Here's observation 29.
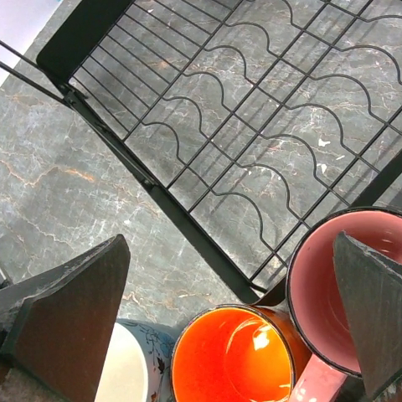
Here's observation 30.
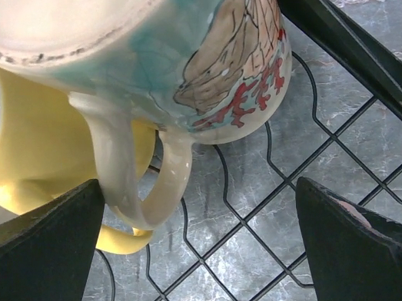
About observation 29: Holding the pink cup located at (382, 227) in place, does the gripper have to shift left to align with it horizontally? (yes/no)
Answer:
No.
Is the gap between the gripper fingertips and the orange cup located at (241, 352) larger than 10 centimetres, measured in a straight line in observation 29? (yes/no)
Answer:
Yes.
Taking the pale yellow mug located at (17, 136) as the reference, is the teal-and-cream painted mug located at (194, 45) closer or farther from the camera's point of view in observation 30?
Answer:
closer
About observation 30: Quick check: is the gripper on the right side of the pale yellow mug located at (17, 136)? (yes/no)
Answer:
Yes.
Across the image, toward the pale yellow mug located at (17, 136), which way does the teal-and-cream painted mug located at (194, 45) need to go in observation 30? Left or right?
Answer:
left
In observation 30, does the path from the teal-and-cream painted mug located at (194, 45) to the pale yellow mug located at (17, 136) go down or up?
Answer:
down
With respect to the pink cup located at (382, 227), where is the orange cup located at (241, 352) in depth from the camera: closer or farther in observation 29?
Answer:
farther
